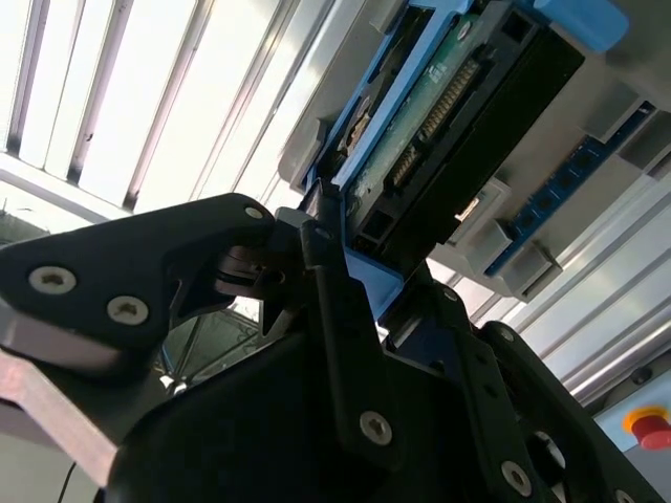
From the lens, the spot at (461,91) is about 10.5 cm away.
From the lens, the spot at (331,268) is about 10.2 cm away.
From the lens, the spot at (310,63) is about 24.6 cm away.
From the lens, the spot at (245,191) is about 29.1 cm away.
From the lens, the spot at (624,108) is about 22.9 cm away.
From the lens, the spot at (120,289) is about 7.0 cm away.
